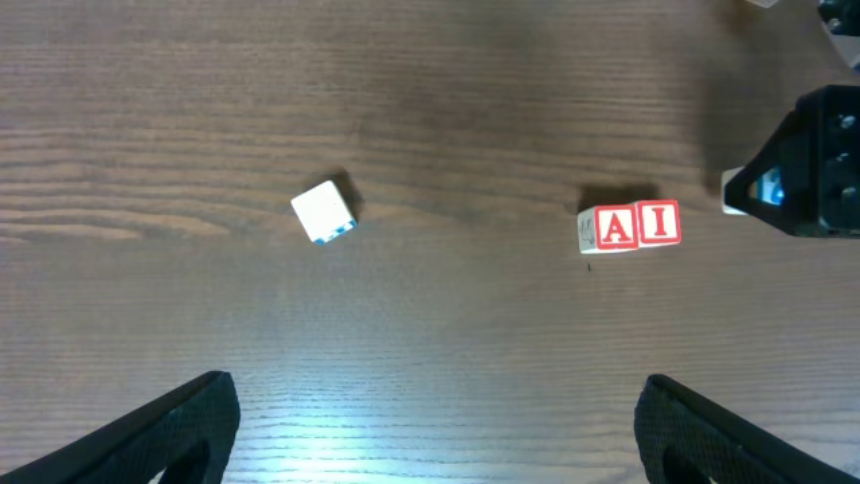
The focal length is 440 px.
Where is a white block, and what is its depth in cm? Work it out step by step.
Pixel: (659, 213)
Opposite edges: (656, 200), (661, 244)
Apparent size = sqrt((661 - 656)**2 + (244 - 200)**2) = 44 px
True size ~ 3.0 cm
Depth = focal length * true size / apparent size = 440 * 3.0 / 44 = 30.0 cm
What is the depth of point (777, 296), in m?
0.326
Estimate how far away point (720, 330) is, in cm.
32.1
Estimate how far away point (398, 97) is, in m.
0.322
